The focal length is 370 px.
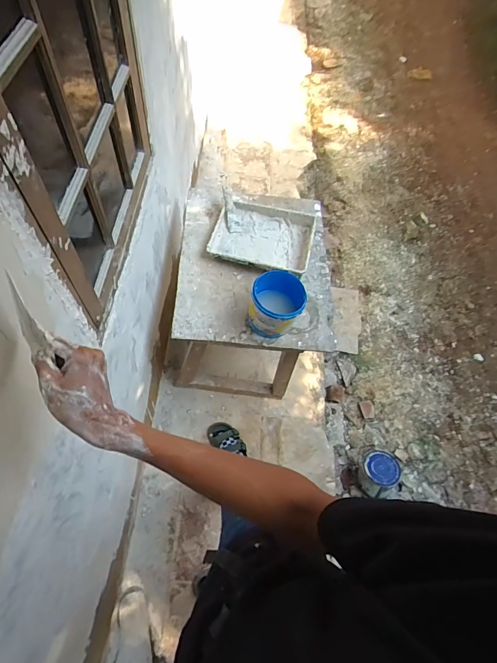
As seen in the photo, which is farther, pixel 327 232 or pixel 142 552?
pixel 327 232

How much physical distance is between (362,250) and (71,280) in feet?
6.839

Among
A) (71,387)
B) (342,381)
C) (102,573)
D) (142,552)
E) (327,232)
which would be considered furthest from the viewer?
(327,232)

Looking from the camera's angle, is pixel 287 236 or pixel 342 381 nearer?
pixel 287 236

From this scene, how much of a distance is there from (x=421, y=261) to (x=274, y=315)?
181.7 centimetres

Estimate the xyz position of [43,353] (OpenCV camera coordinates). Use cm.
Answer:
(-22.3, 2.3, 39.7)

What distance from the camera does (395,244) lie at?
2498 mm

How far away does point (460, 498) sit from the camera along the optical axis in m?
1.746

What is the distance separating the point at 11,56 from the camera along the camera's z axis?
431 mm

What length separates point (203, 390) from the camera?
1.643 meters

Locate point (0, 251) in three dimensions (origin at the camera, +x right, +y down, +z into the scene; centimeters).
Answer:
(-30.6, -9.9, 44.5)

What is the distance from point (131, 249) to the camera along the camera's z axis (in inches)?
39.36

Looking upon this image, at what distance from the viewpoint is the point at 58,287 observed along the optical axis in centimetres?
61.3

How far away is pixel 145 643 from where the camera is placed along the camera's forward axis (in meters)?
1.245

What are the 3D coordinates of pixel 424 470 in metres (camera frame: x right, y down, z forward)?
(0.828, 0.651, 1.777)

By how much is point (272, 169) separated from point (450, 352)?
1.608m

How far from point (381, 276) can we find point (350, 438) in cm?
108.4

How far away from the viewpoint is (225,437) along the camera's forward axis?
1.511m

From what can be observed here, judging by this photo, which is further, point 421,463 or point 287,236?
point 421,463

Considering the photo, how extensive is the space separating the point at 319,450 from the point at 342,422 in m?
0.281

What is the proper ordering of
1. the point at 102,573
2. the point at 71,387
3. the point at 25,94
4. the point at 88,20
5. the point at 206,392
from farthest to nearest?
the point at 206,392, the point at 102,573, the point at 88,20, the point at 25,94, the point at 71,387

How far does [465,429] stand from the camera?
6.295 feet

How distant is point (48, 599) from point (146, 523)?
71.3 cm
